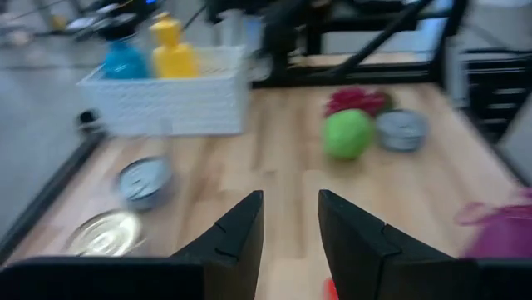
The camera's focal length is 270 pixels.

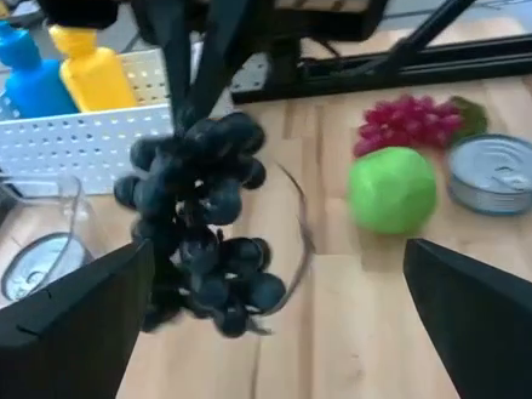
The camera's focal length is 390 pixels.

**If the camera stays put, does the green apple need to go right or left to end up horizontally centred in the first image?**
left

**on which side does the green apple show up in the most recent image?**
right

